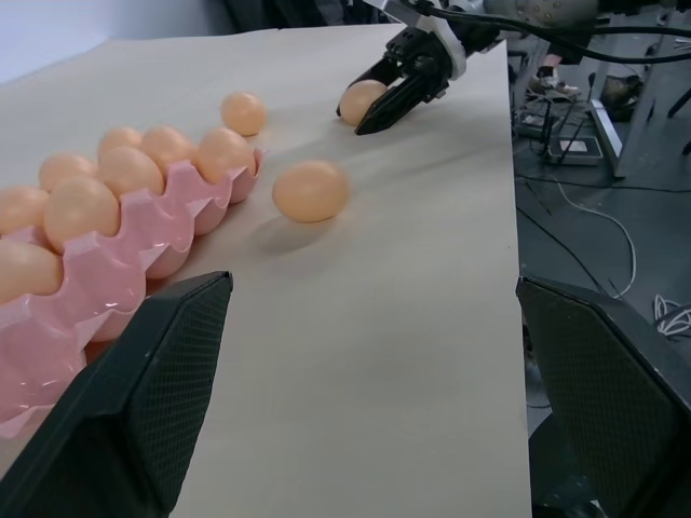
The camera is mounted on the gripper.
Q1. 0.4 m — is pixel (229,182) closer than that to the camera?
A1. yes

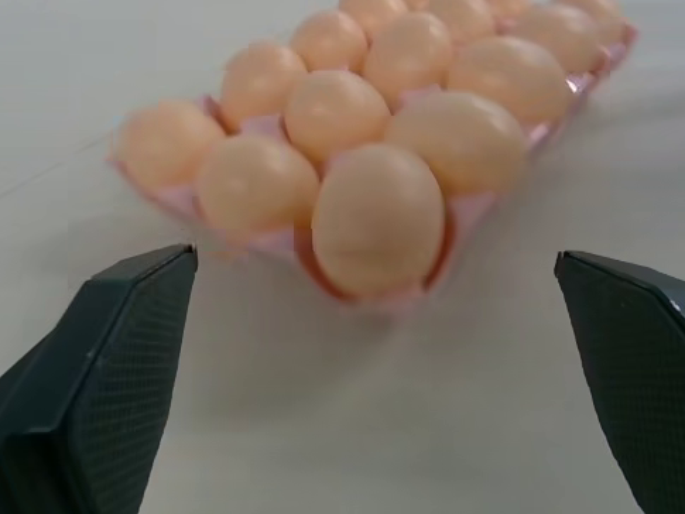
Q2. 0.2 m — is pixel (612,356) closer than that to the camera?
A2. yes

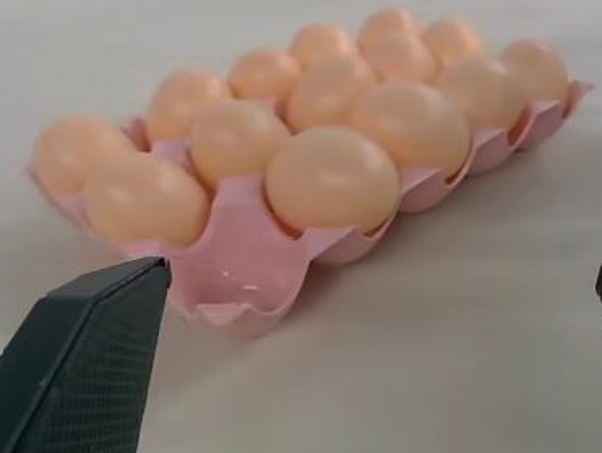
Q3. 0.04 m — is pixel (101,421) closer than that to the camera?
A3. no

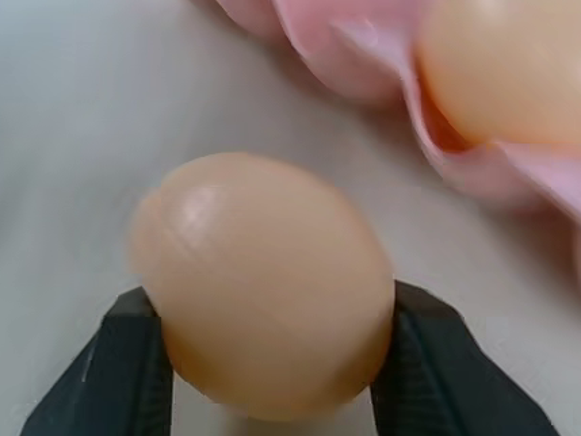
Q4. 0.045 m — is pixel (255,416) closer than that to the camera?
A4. no

